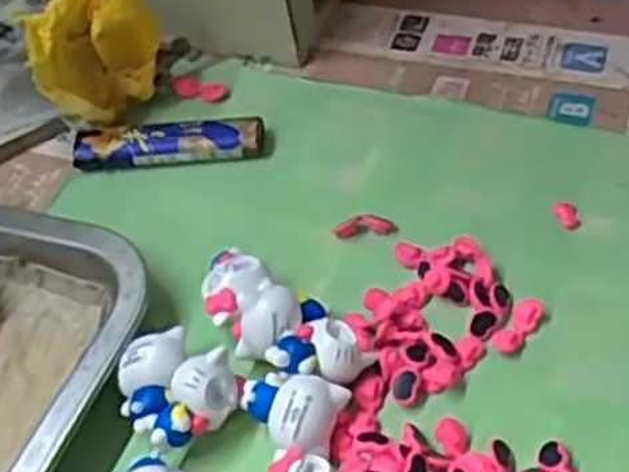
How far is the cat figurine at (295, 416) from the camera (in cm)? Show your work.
Edges: (240, 398), (351, 398)
Physical size ≈ 3.6 cm
Size in the image = 351 - 240 = 111 px
Focal length ≈ 900 px
Depth = focal length * physical size / size in the image = 900 * 3.6 / 111 = 29.2 cm
